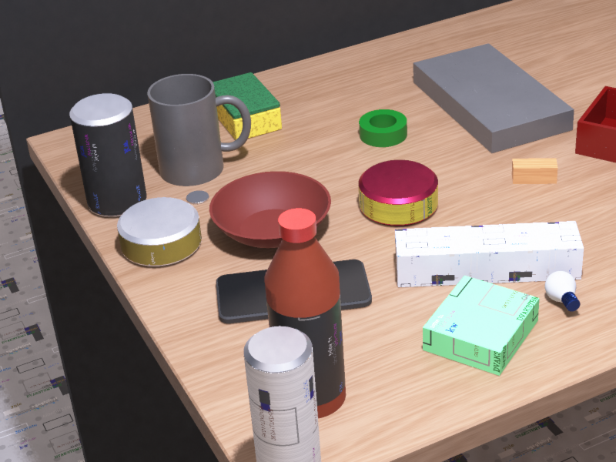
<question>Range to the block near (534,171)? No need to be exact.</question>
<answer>Approximately 1.3m</answer>
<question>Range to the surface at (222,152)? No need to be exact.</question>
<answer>Approximately 1.4m</answer>
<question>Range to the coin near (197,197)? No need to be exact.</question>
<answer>Approximately 1.4m</answer>
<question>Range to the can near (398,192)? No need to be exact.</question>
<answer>Approximately 1.3m</answer>
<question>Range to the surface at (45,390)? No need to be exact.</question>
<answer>Approximately 2.2m</answer>
